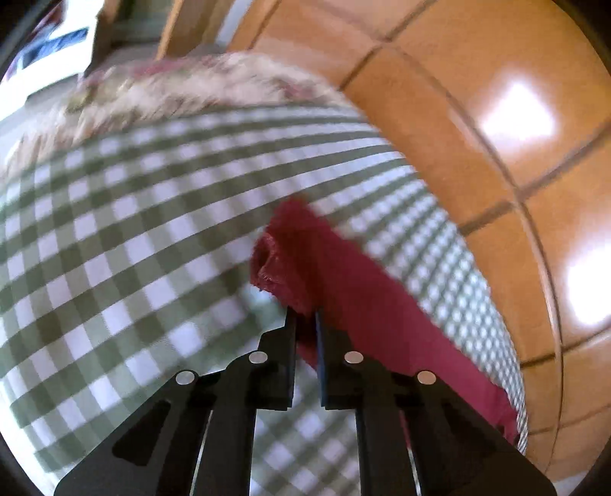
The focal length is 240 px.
**Roughly how far is the green-checked bedcover at (115, 229) from point (479, 279) in the actual scene?**
Around 0.48 meters

**whether the green-checked bedcover at (115, 229) is farther from the viewer than point (479, 279)**
No

**camera to point (112, 179) distance pls**
Around 0.12 meters

